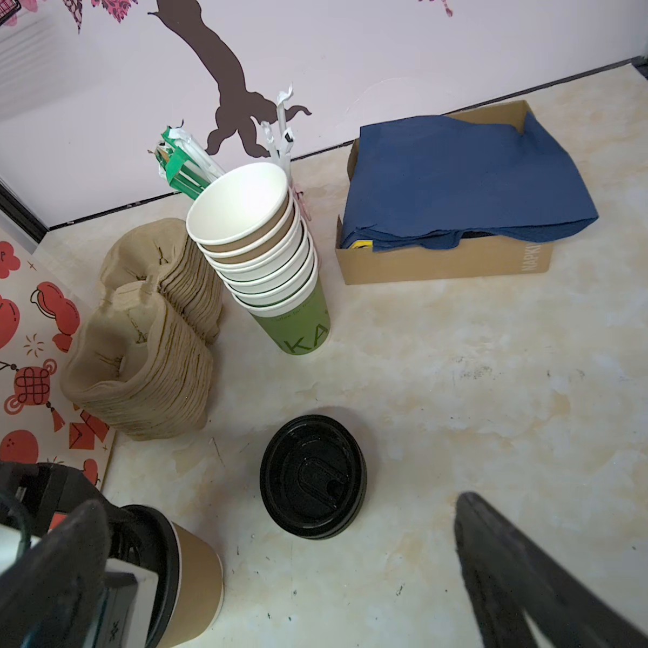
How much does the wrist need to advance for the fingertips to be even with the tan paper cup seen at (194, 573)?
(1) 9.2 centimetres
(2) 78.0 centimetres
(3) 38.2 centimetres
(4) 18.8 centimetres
1

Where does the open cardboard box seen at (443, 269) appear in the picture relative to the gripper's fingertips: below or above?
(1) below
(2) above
2

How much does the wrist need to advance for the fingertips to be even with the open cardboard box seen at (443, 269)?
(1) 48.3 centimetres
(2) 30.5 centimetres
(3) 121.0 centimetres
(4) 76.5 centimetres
2

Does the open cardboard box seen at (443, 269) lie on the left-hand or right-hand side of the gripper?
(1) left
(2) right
2

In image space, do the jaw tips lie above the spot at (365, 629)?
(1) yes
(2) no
1

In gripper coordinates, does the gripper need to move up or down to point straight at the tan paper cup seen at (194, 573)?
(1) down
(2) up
1

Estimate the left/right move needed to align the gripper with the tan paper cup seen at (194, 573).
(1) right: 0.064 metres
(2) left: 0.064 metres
2

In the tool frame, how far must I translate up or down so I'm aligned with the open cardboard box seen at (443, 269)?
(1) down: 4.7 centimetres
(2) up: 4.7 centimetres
1

